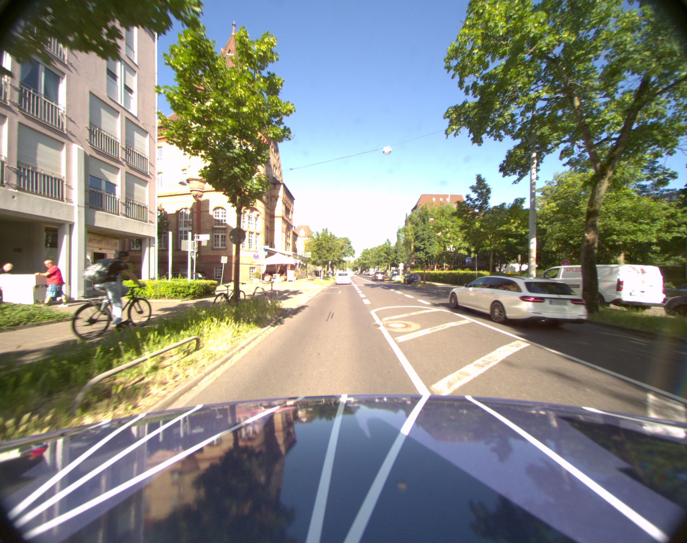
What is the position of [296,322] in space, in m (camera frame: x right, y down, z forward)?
(-1.61, 1.59, 7.98)

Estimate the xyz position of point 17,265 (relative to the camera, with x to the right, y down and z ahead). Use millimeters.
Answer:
(-13794, -348, 10164)

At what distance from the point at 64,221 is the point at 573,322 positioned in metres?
17.4

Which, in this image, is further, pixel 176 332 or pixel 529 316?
pixel 529 316

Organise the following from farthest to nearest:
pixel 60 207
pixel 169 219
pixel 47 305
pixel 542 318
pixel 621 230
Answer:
pixel 169 219, pixel 621 230, pixel 60 207, pixel 47 305, pixel 542 318

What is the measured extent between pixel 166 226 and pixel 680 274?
2160 inches

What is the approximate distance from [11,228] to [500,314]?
19137mm

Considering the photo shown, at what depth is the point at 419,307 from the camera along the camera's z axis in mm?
10805

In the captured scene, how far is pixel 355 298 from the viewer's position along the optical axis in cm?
1453

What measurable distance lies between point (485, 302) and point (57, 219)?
16389 millimetres

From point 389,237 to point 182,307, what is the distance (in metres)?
44.3

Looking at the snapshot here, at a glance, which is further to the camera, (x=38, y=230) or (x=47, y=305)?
(x=38, y=230)

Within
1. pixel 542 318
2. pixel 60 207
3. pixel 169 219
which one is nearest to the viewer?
pixel 542 318

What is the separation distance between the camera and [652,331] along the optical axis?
673 centimetres

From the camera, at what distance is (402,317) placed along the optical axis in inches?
336

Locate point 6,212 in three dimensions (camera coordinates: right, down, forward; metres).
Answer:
(-11.36, -2.07, 8.10)

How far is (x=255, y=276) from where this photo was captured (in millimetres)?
27746

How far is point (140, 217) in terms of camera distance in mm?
13684

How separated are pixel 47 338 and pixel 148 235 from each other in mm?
10745

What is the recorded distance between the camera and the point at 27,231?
33.3 ft

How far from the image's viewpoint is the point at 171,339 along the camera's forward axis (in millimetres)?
4577

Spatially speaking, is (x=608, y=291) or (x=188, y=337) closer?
(x=188, y=337)

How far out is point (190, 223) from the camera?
95.4 ft
